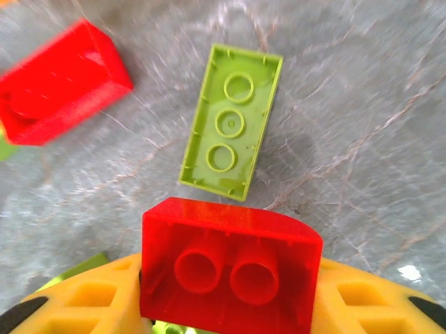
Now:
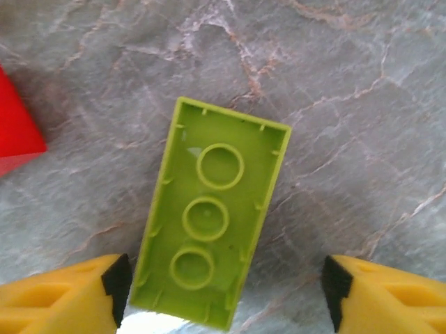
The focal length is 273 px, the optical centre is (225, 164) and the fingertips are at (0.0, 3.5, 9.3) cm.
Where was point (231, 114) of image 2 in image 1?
[245, 52]
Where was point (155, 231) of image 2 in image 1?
[196, 131]
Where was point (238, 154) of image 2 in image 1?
[250, 78]
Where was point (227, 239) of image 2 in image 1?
[244, 139]
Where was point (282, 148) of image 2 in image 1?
[277, 71]
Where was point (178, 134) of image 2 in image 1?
[212, 68]
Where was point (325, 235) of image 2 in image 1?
[317, 144]
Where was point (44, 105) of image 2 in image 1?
[133, 64]
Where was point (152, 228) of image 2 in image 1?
[195, 129]
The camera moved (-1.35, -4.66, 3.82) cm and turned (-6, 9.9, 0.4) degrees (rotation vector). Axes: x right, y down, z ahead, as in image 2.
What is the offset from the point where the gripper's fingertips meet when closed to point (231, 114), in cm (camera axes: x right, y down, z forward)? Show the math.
Same point in image 1: (245, 52)
Lens distortion: small
Corrected for the turn = (245, 52) rotated by (6, -9.9, -0.4) degrees = (197, 17)
Parallax in y = 17 - 114 = -97 px
Pixels from centre = 17 - 164 = -147 px
Depth = (focal length * move down - pixels from centre * move ahead) / parallax = (273 * (-4.66) - (-147) * 3.82) / (-97) = (-1272.18 - (-561.54)) / (-97) = -710.64 / (-97) = 7.3 cm
Right of the camera = (x - centre x) * depth / focal length = (231 - 225) * 7.3 / 273 = 0.2 cm
Down from the camera = (y - centre y) * depth / focal length = (114 - 164) * 7.3 / 273 = -1.3 cm
Offset = (right, down, depth) - fingertips = (0.2, -1.3, 7.3) - (0.0, 3.5, 9.3) = (0.2, -4.8, -2.0) cm
Between the fingers? no
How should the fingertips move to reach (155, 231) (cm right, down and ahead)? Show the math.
Same point in image 1: (196, 131)
Lens distortion: small
Corrected for the turn = (196, 131) rotated by (6, -9.9, -0.4) degrees = (145, 100)
Parallax in y = 100 - 231 = -131 px
Pixels from centre = 100 - 164 = -64 px
Depth = (focal length * move down - pixels from centre * move ahead) / parallax = (273 * (-4.66) - (-64) * 3.82) / (-131) = (-1272.18 - (-244.48)) / (-131) = -1027.7 / (-131) = 7.8 cm
Right of the camera = (x - centre x) * depth / focal length = (155 - 225) * 7.8 / 273 = -2.0 cm
Down from the camera = (y - centre y) * depth / focal length = (231 - 164) * 7.8 / 273 = 1.9 cm
Offset = (right, down, depth) - fingertips = (-2.0, 1.9, 7.8) - (0.0, 3.5, 9.3) = (-2.0, -1.6, -1.5) cm
Between the fingers? no
